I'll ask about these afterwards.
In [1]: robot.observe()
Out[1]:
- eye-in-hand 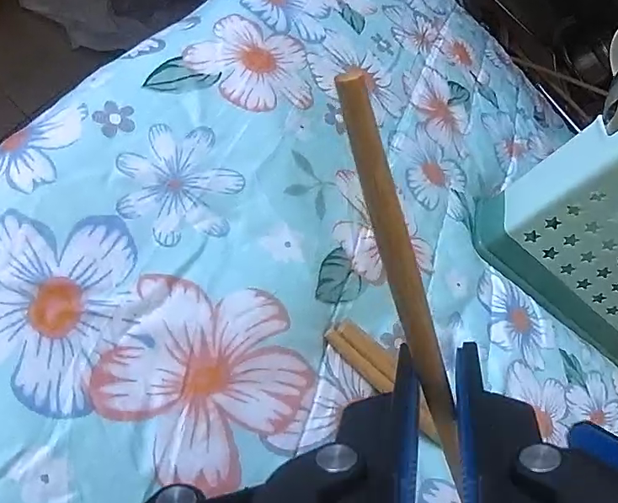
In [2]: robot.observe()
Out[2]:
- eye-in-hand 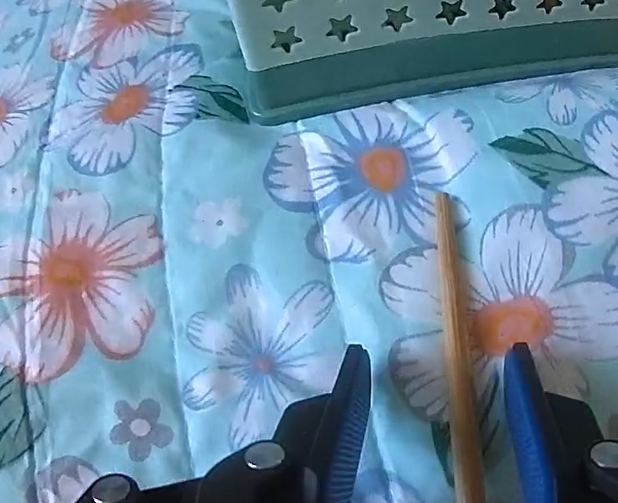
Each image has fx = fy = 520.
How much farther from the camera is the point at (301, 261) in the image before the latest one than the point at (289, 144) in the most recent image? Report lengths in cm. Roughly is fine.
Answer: 3 centimetres
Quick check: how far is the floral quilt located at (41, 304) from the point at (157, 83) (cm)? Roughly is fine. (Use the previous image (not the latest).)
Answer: ~11 centimetres
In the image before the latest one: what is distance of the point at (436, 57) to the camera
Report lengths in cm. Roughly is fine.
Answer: ~36 centimetres
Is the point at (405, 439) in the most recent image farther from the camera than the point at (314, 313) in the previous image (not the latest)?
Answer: no
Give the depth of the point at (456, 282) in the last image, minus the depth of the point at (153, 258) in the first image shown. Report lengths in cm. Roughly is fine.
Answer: -4 centimetres
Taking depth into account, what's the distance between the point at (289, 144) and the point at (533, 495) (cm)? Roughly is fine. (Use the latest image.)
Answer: ~13 centimetres
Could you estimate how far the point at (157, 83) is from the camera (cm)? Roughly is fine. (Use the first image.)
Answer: ~21 centimetres
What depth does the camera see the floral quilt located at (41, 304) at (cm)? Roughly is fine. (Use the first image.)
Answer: ~15 centimetres
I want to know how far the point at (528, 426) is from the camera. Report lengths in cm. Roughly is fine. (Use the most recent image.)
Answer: ~8 centimetres
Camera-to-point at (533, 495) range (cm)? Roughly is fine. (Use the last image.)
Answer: ~7 centimetres
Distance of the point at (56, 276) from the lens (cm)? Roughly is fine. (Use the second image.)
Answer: ~15 centimetres
